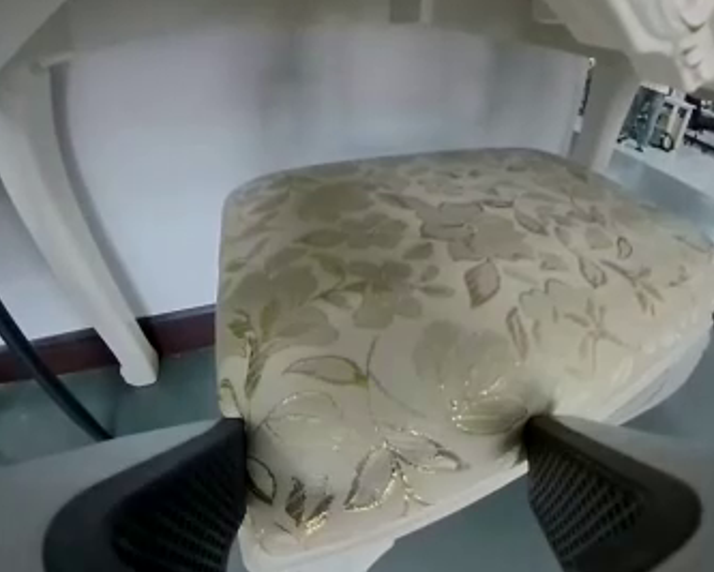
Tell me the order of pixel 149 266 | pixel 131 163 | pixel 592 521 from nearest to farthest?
1. pixel 592 521
2. pixel 131 163
3. pixel 149 266

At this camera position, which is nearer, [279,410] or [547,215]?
[279,410]

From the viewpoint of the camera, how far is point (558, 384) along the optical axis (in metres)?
0.088

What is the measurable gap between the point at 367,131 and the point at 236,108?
0.196 m

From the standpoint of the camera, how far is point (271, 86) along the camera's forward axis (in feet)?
1.274

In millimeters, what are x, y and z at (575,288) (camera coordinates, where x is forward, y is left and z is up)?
(103, -80, -2)

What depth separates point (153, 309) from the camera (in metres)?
0.569

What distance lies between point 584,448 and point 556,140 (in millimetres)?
721

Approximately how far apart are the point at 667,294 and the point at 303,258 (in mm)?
152

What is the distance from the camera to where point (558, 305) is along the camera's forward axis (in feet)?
0.327

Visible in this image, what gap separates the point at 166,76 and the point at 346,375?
45.4cm

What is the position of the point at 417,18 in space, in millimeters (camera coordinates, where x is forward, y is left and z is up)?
(265, -56, 275)

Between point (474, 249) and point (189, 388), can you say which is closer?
point (474, 249)

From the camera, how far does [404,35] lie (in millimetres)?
378

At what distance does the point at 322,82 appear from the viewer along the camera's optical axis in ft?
1.319

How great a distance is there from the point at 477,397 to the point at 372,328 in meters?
0.037

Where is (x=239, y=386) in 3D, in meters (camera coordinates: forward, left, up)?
(0.092, 0.035, -0.030)

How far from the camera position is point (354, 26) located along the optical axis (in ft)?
1.174

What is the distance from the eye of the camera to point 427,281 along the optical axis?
10.6 centimetres

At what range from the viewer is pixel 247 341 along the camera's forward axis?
10.1 centimetres

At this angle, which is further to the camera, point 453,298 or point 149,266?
point 149,266

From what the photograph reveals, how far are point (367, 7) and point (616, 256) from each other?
438mm

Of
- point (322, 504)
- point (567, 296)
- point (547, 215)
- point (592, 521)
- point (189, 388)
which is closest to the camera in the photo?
point (592, 521)
